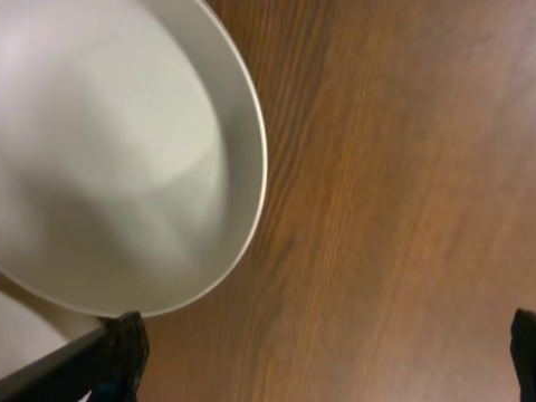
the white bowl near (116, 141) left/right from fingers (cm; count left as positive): 13.5
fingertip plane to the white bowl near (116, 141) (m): 0.158
